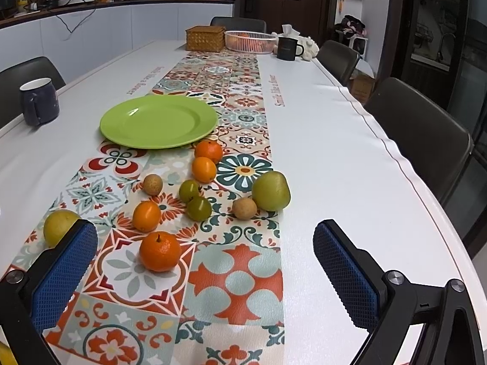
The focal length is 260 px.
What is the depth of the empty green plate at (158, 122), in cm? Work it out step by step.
Actual span ≈ 22.1 cm
Edges: (100, 122), (218, 122)
Span in pixels = 218 - 100 = 118 px
Distance = focal length · actual span / span in pixels = 260 · 22.1 / 118 = 48.7 cm
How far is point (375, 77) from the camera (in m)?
1.786
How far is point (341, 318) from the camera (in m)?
0.181
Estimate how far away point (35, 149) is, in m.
0.412
